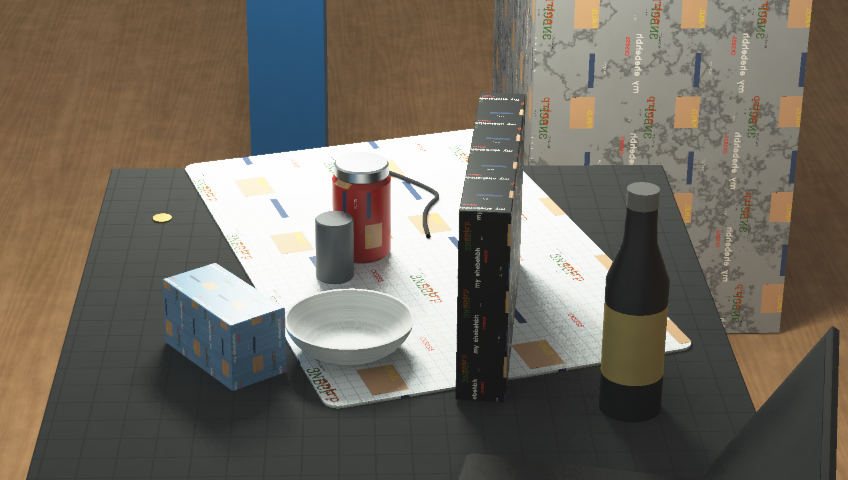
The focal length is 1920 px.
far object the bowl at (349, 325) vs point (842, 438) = point (842, 438)
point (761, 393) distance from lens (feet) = 10.4
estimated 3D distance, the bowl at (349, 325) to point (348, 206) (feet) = 0.6
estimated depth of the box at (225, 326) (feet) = 6.1
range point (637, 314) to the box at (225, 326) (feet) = 1.3
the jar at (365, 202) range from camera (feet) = 6.9
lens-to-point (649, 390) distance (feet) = 6.0
